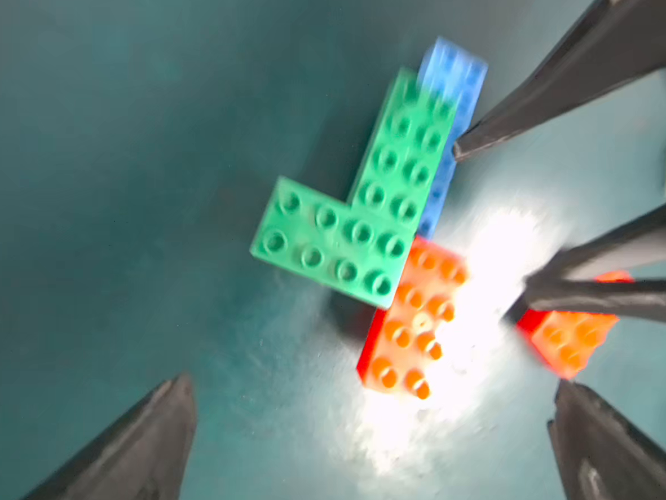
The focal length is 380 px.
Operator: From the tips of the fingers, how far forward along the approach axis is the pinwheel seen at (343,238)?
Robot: 3.0 inches
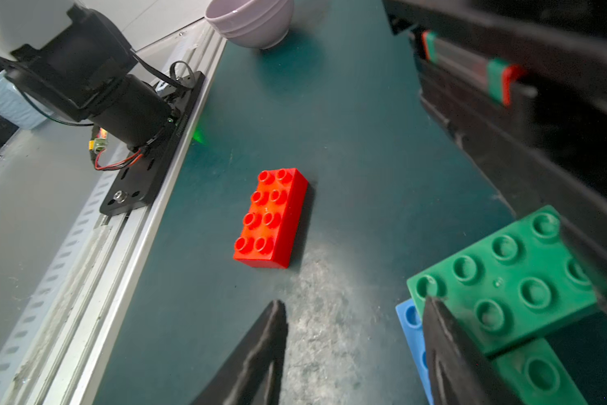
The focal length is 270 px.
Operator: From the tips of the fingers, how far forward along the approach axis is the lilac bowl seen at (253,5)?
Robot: 11.6 inches
